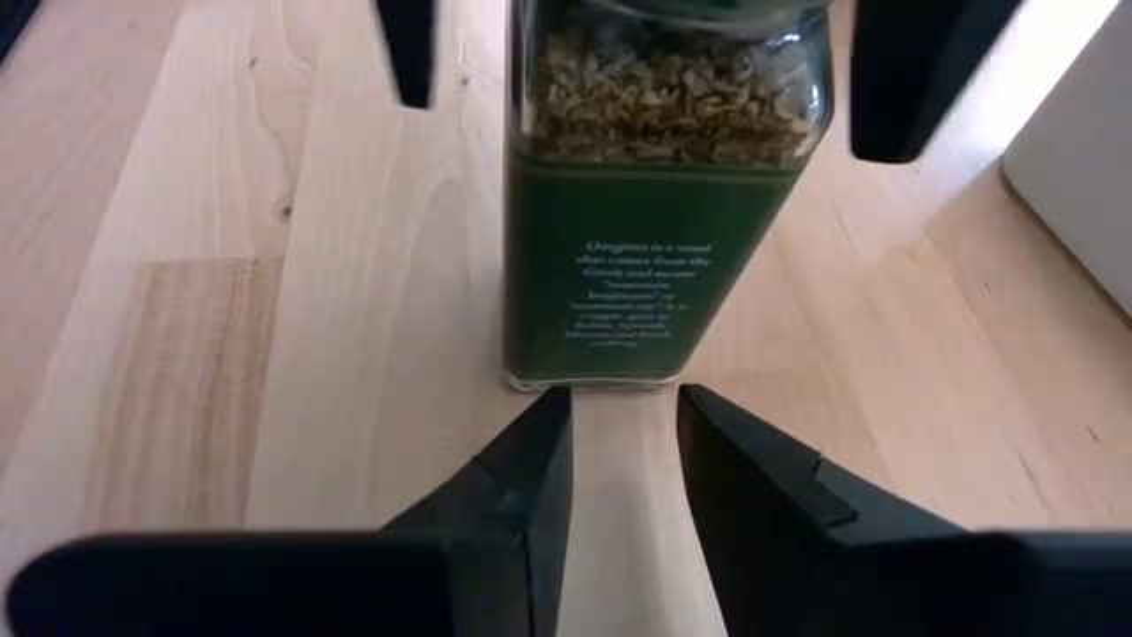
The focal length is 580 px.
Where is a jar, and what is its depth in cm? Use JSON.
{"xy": [669, 96], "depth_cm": 6.9}
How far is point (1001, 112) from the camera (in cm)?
22.7
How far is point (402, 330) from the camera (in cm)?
14.6
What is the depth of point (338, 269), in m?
0.153
